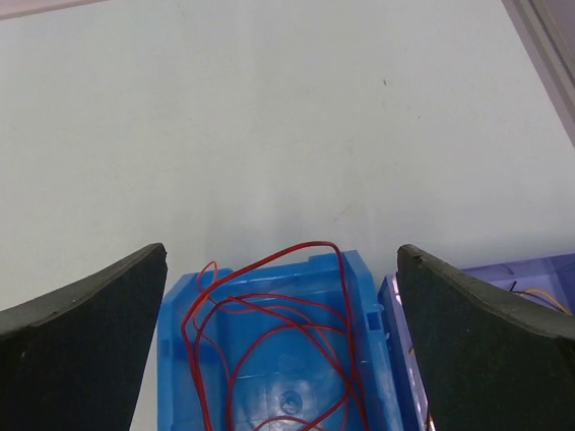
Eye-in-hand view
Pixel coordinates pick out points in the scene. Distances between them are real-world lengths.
Point (93, 137) lies at a distance from point (171, 105) of about 4.1 inches.
Point (242, 237) lies at a distance from point (573, 36) of about 18.7 inches.
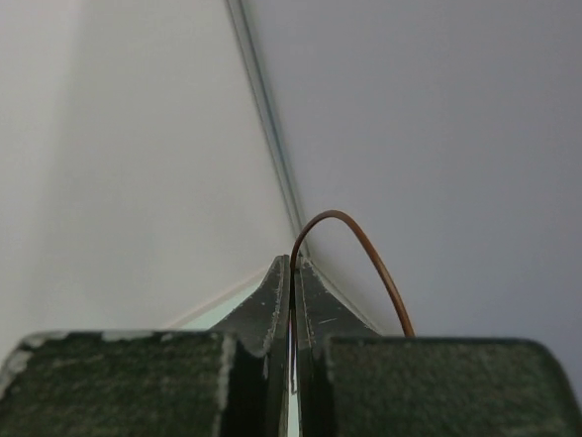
Point (36, 399) lies at a distance from point (460, 199) of about 18.4 inches.
Point (21, 133) lies at a distance from point (250, 342) of about 26.5 inches.
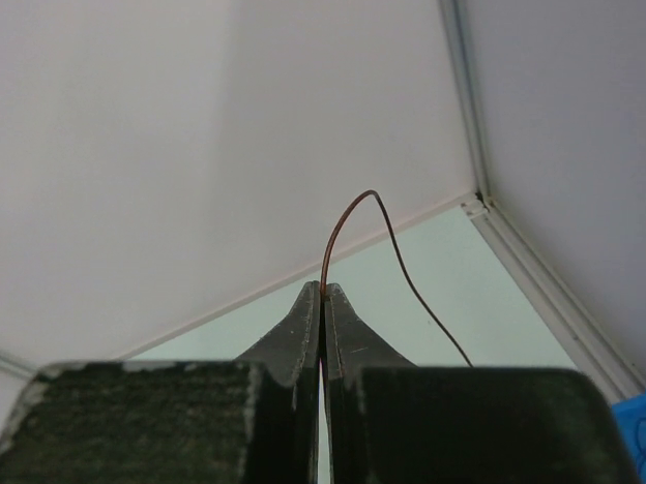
Point (406, 141) lies at a distance from point (139, 234) of about 22.1 inches.
Point (535, 56) lies at a distance from point (254, 139) of about 17.8 inches.
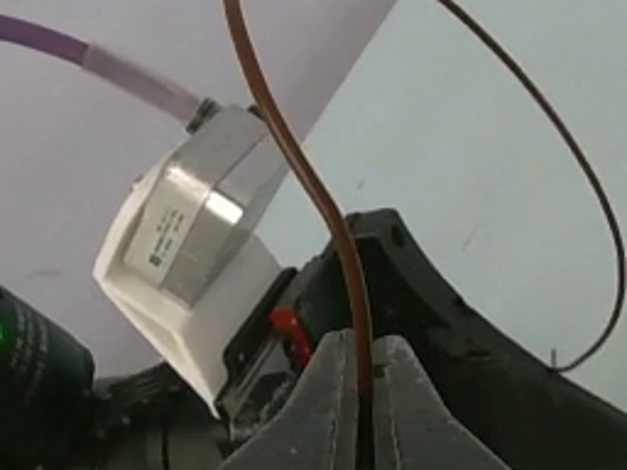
Point (461, 258) lies at a distance from point (552, 167) of about 3.7 inches.
Point (231, 282) lies at a distance from point (481, 238) of about 18.2 inches.
